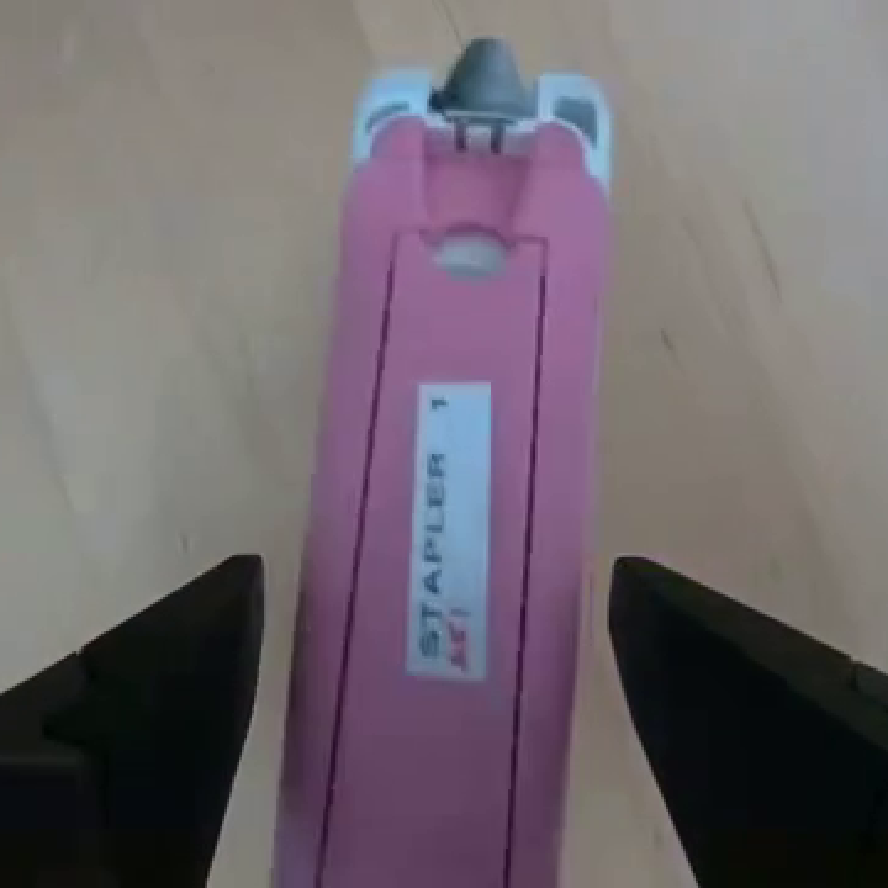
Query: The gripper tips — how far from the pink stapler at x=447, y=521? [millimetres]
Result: 16 millimetres away.
